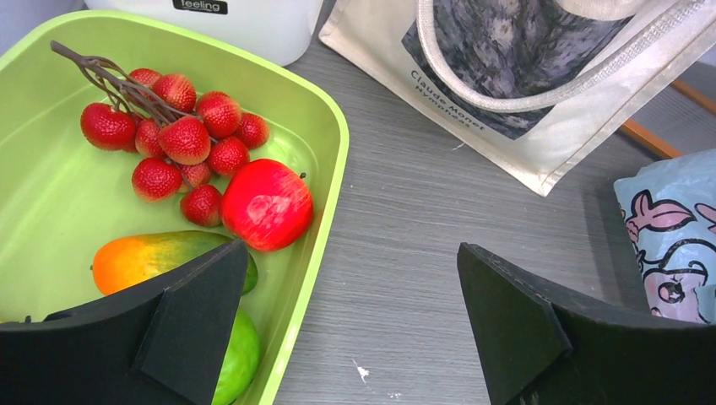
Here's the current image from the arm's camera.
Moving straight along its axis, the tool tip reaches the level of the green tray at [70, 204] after 12.5 cm.
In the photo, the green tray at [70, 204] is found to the left of the gripper.
